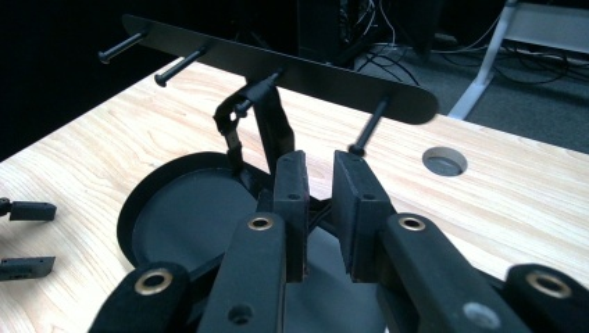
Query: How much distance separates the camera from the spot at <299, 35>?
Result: approx. 1.56m
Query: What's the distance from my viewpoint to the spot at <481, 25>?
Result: approx. 1.56m
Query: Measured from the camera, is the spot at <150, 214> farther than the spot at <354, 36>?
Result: no
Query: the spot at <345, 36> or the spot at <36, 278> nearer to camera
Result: the spot at <36, 278>
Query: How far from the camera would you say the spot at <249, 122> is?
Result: approx. 0.45m
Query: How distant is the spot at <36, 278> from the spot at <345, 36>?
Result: approx. 1.66m
